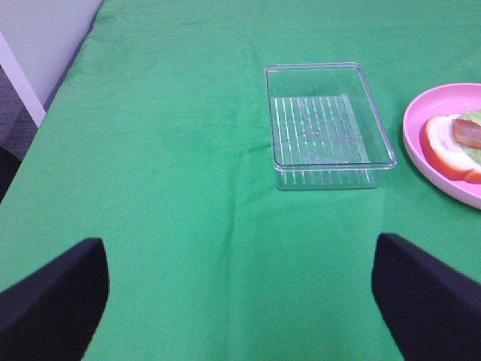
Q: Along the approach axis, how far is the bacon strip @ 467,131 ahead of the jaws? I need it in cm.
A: Roughly 33.5 cm.
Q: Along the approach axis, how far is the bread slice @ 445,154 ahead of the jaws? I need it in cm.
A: Roughly 31.4 cm.
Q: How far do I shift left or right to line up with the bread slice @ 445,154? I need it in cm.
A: It comes to 24.9 cm to the right.
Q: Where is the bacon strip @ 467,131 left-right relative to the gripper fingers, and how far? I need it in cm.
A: Close to 28.2 cm to the right.
